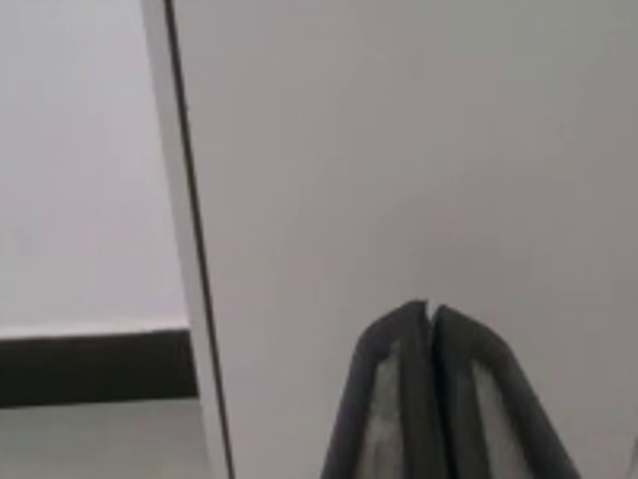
- Which is the far one, the spot at pixel (17, 467) or the spot at pixel (480, 166)?
- The spot at pixel (17, 467).
- Need depth of the spot at pixel (103, 172) from the camera. Report lengths in m.
- The camera is 0.746 meters from the spot at pixel (103, 172).
- Of the spot at pixel (61, 471) and the spot at pixel (626, 255), which one is farther from the camera?
- The spot at pixel (61, 471) lies farther out.
